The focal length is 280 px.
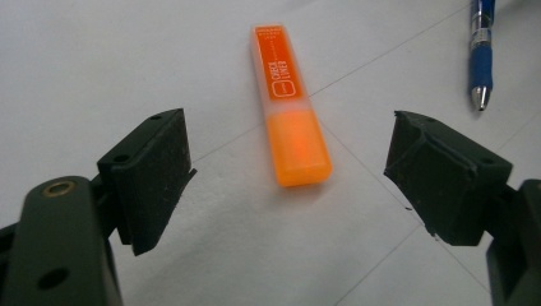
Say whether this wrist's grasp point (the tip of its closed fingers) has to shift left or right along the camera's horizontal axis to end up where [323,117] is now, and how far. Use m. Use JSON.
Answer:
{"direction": "right", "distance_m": 0.026}

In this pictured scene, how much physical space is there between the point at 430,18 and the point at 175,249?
24.3cm

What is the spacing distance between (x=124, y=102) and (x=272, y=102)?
3.47 inches

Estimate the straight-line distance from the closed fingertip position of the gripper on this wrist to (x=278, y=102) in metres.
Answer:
0.043

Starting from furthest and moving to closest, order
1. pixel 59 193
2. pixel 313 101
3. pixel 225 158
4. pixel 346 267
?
1. pixel 313 101
2. pixel 225 158
3. pixel 346 267
4. pixel 59 193

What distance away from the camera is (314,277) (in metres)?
0.119

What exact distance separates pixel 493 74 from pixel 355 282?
17.4cm

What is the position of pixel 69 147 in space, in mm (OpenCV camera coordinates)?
(-106, -3, 145)

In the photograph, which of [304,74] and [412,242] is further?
[304,74]

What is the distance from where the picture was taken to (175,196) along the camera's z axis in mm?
91

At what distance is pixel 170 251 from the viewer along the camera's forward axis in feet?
0.400

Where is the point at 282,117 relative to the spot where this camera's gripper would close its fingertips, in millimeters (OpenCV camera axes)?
(1, -13, 32)

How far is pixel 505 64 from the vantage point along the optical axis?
0.194 metres

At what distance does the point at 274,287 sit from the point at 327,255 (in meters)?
0.027

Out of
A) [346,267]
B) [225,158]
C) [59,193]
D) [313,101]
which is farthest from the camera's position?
[313,101]

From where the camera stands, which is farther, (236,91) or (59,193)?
(236,91)

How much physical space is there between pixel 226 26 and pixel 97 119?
10.8 cm

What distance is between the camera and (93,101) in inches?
6.32

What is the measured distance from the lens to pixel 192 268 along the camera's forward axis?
0.119 m

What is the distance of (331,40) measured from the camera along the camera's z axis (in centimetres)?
19.7

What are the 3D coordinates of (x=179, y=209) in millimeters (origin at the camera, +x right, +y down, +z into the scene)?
(-43, 27, 132)

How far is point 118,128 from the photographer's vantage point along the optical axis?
0.152 metres

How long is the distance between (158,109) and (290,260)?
0.110 meters

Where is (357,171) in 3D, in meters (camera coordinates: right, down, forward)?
(0.046, 0.010, 0.146)

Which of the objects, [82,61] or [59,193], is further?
[82,61]

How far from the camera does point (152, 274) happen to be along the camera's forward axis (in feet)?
0.383

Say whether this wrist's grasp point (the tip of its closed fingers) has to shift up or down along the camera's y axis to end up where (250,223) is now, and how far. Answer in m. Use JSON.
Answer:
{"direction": "down", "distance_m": 0.038}
